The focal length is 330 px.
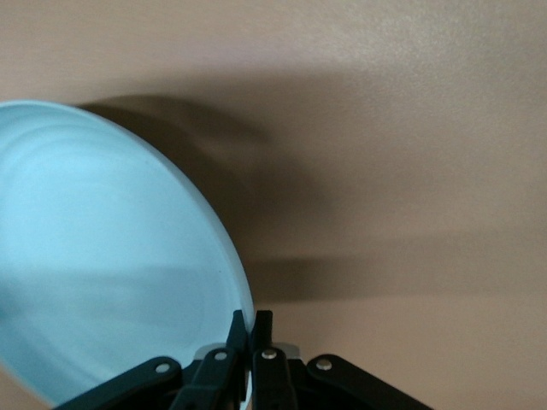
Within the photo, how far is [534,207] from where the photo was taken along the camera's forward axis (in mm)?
161

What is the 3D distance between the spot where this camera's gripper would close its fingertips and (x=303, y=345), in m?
0.059

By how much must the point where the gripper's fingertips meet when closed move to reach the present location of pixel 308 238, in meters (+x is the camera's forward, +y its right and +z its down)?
(0.016, 0.028, -0.042)

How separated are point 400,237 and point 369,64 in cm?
8.8

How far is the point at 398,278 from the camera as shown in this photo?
0.183 metres

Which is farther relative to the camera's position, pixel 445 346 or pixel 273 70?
pixel 445 346

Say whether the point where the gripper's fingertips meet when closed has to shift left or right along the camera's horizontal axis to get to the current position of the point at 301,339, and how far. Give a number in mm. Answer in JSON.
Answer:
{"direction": "right", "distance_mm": 27}

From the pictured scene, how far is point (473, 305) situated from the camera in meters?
0.184

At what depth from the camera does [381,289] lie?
186 mm

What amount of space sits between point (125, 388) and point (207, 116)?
0.118 m

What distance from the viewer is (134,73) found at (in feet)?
0.514

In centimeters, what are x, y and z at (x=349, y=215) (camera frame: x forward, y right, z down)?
(17.2, 3.9, 0.5)

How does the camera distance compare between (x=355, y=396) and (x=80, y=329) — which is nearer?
(x=355, y=396)

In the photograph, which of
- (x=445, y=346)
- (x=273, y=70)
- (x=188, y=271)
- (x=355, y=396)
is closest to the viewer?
(x=355, y=396)

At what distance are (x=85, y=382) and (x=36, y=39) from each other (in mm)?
196

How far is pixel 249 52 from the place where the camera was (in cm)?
14.8

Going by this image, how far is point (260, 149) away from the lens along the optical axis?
0.165m

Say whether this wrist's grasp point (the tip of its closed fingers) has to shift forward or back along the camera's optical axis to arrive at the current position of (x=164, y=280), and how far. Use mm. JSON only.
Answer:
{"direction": "forward", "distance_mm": 19}

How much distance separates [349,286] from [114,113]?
15.6 centimetres

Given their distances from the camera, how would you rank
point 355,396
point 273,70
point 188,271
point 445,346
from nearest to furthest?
point 355,396
point 273,70
point 188,271
point 445,346

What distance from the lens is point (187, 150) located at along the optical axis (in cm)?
16.9

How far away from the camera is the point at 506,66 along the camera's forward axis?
0.461 ft

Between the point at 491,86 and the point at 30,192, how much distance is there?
0.770 feet

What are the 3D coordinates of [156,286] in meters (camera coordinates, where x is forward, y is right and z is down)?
(0.186, -0.067, 0.045)

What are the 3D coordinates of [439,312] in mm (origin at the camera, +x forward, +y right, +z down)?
(188, 94, 61)

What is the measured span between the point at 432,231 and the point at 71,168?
0.616ft

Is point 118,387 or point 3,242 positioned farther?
point 3,242
